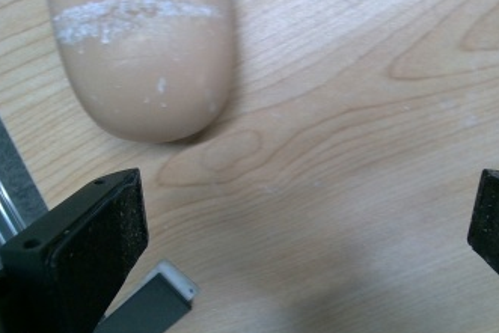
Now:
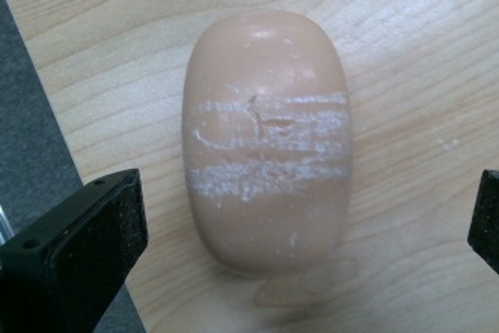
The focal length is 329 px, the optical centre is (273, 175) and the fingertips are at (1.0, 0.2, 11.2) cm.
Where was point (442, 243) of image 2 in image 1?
[351, 110]
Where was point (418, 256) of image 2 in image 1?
[326, 126]
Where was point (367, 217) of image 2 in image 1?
[266, 86]
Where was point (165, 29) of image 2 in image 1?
out of view
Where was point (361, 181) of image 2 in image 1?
[256, 47]
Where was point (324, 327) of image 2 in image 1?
[232, 206]
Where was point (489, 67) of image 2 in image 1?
out of view
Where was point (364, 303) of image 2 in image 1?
[271, 179]
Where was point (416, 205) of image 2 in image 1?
[320, 70]
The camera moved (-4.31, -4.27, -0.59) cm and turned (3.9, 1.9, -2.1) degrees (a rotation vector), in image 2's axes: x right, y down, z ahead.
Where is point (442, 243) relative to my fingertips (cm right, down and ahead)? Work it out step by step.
Same point in image 1: (351, 110)
Lens distortion: small
Without the rotation = (351, 110) rotated by (-3.9, -1.9, 2.1) degrees = (341, 136)
Disparity in y = 136 - 243 = -107 px
Pixels from centre = 136 - 175 = -39 px
Depth = (focal length · move down - pixels from centre · move ahead) / disparity = (329 · (-4.27) - (-39) · (-0.59)) / (-107) = (-1404.83 - 23.01) / (-107) = -1427.84 / (-107) = 13.3 cm
Right of the camera = (x - centre x) · depth / focal length = (442 - 273) · 13.3 / 329 = 6.8 cm
Down from the camera = (y - centre y) · depth / focal length = (243 - 175) · 13.3 / 329 = 2.7 cm
From the fingertips = (right, down, depth) - fingertips = (6.8, 2.7, 13.3) - (1.0, 0.2, 11.2) = (5.8, 2.5, 2.1) cm
Between the fingers? no
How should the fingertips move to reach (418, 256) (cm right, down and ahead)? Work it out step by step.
Same point in image 1: (326, 126)
Lens distortion: small
Without the rotation = (326, 126) rotated by (-3.9, -1.9, 2.1) degrees = (316, 151)
Disparity in y = 151 - 256 = -105 px
Pixels from centre = 151 - 175 = -24 px
Depth = (focal length · move down - pixels from centre · move ahead) / disparity = (329 · (-4.27) - (-24) · (-0.59)) / (-105) = (-1404.83 - 14.16) / (-105) = -1418.99 / (-105) = 13.5 cm
Right of the camera = (x - centre x) · depth / focal length = (418 - 273) · 13.5 / 329 = 5.9 cm
Down from the camera = (y - centre y) · depth / focal length = (256 - 175) · 13.5 / 329 = 3.3 cm
From the fingertips = (right, down, depth) - fingertips = (5.9, 3.3, 13.5) - (1.0, 0.2, 11.2) = (4.9, 3.1, 2.3) cm
Between the fingers? no
